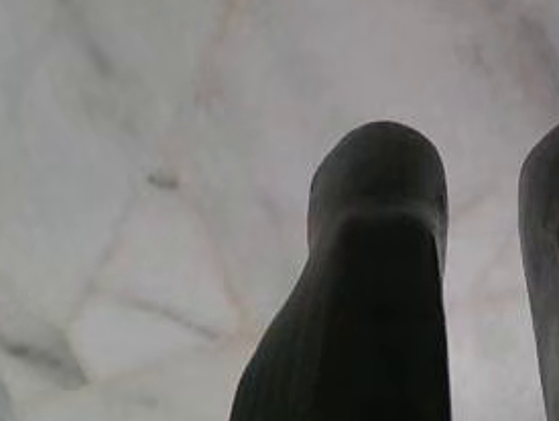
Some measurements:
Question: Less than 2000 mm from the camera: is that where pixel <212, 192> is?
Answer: yes

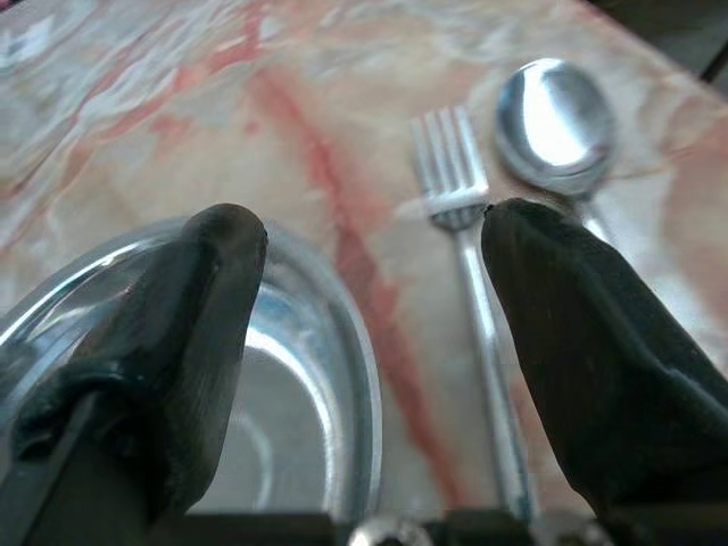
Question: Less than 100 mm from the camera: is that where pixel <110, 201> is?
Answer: no

